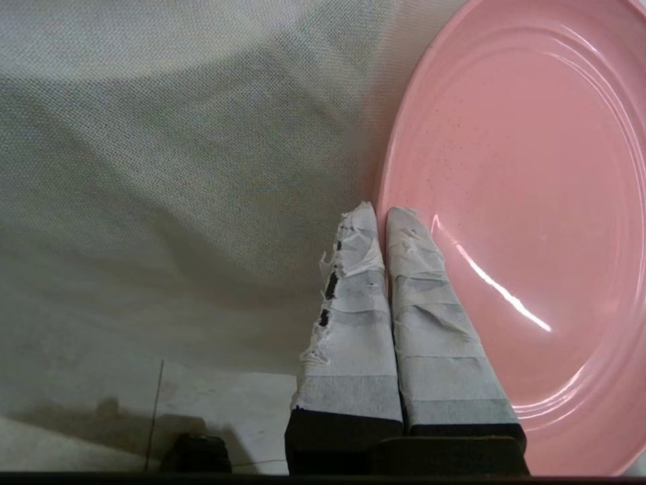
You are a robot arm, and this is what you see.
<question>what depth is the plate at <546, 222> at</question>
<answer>18.9 centimeters.</answer>
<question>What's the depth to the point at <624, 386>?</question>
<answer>19.5 centimeters.</answer>
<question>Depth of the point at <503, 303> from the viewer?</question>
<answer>18.2 centimeters.</answer>
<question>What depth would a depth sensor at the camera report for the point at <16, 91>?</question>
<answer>11.7 centimeters.</answer>
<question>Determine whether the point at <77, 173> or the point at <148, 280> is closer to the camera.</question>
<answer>The point at <77, 173>.</answer>
